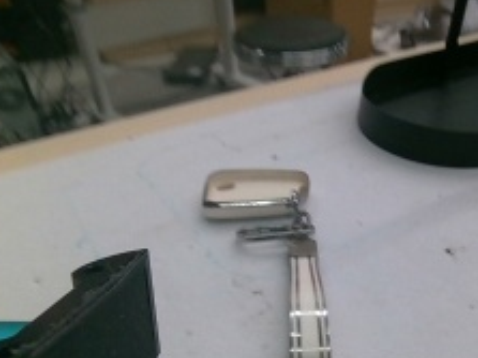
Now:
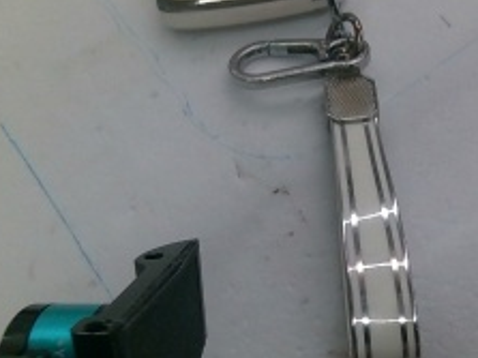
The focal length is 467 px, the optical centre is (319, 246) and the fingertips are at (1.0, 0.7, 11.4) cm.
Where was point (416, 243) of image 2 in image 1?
[337, 319]
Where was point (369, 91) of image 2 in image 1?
[313, 244]
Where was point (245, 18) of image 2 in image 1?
[248, 214]
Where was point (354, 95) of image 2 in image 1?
[304, 245]
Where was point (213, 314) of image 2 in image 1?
[204, 350]
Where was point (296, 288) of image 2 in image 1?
[261, 339]
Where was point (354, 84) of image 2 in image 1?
[304, 242]
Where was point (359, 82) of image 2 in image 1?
[307, 241]
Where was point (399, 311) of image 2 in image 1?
[319, 338]
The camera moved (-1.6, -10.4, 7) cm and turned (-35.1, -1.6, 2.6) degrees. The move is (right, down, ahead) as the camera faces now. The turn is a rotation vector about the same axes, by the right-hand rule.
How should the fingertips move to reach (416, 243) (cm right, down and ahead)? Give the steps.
Match in image 1: (337, 319)
Lens distortion: small
With the camera's turn undone = (337, 319) rotated by (35.1, 1.6, -2.6) degrees = (349, 15)
Disparity in y = 15 - 243 = -228 px
Pixels from centre = 15 - 246 = -231 px
Depth = (focal length * move down - pixels from centre * move ahead) / disparity = (467 * (-10.4) - (-231) * 7) / (-228) = (-4856.8 - (-1617)) / (-228) = -3239.8 / (-228) = 14.2 cm
Right of the camera = (x - centre x) * depth / focal length = (416 - 319) * 14.2 / 467 = 2.9 cm
Down from the camera = (y - centre y) * depth / focal length = (243 - 246) * 14.2 / 467 = -0.1 cm
From the fingertips = (right, down, depth) - fingertips = (2.9, -0.1, 14.2) - (1.0, 0.7, 11.4) = (1.9, -0.8, 2.8) cm
If I closed now, would that point be between the fingertips? no
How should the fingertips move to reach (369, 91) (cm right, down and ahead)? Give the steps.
Match in image 1: (313, 244)
Lens distortion: small
With the camera's turn undone = (313, 244) rotated by (35.1, 1.6, -2.6) degrees = (319, -85)
Disparity in y = -85 - 91 = -176 px
Pixels from centre = -85 - 246 = -331 px
Depth = (focal length * move down - pixels from centre * move ahead) / disparity = (467 * (-10.4) - (-331) * 7) / (-176) = (-4856.8 - (-2317)) / (-176) = -2539.8 / (-176) = 14.4 cm
Right of the camera = (x - centre x) * depth / focal length = (369 - 319) * 14.4 / 467 = 1.5 cm
Down from the camera = (y - centre y) * depth / focal length = (91 - 246) * 14.4 / 467 = -4.8 cm
From the fingertips = (right, down, depth) - fingertips = (1.5, -4.8, 14.4) - (1.0, 0.7, 11.4) = (0.5, -5.5, 3.0) cm
If I closed now, would that point be between the fingertips? no
